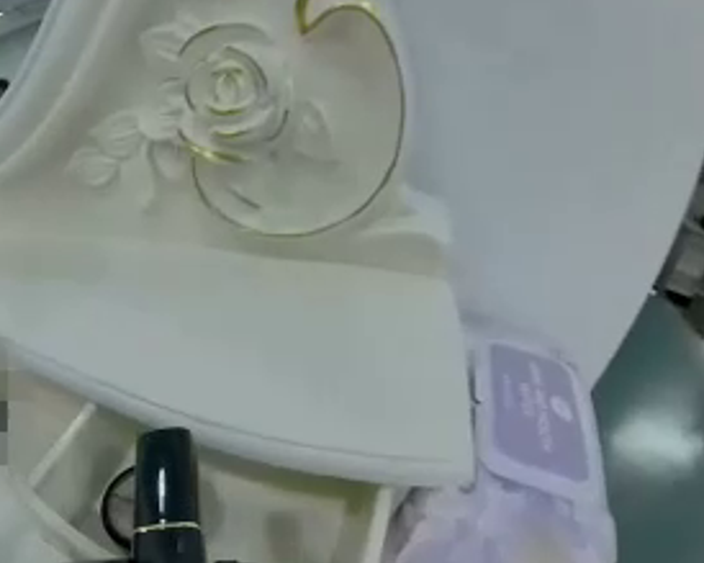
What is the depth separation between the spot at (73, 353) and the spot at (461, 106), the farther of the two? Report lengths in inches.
2.6
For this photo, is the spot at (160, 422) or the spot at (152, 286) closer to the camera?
spot at (160, 422)
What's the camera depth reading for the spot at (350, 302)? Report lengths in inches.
8.3
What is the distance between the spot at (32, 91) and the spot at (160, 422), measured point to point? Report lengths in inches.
8.5
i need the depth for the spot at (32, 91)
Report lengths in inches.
7.0
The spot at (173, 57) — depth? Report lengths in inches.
7.2
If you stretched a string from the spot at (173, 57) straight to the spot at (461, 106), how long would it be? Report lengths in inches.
5.9
